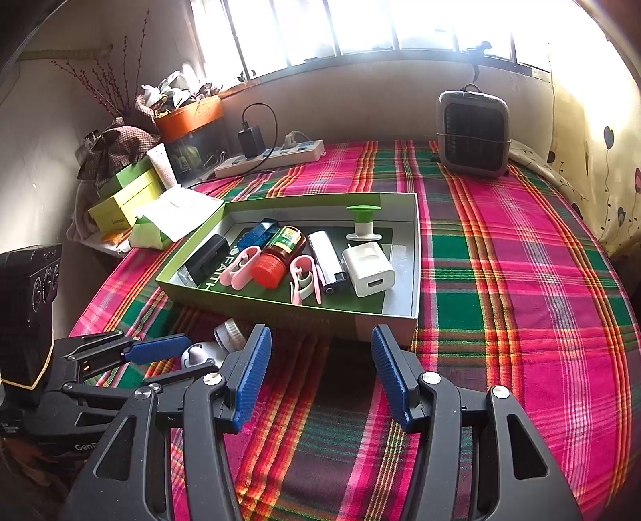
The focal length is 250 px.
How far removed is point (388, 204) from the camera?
24.4 cm

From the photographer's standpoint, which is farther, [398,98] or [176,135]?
[176,135]

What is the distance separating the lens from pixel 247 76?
1.749ft

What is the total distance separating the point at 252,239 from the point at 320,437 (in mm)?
207

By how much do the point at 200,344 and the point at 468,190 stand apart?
361 mm

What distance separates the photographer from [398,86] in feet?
1.388

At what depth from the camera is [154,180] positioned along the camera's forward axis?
531 millimetres

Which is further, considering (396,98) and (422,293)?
(396,98)

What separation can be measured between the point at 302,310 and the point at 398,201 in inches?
6.10

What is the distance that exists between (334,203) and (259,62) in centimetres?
60.2

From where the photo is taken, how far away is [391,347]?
9.7cm

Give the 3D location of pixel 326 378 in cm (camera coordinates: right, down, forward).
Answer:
(0.5, 7.3, 15.5)

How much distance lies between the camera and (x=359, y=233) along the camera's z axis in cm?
22.7

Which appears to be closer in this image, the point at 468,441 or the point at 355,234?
the point at 468,441

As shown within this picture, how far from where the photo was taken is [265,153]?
0.506m

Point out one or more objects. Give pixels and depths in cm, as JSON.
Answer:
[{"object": "orange planter", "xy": [188, 114], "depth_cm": 49.4}, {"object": "grey heater", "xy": [473, 132], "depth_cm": 26.8}, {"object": "plugged charger", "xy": [252, 142], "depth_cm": 48.0}]

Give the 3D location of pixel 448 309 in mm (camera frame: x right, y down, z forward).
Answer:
(100, 32, 169)

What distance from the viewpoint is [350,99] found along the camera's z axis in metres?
0.488
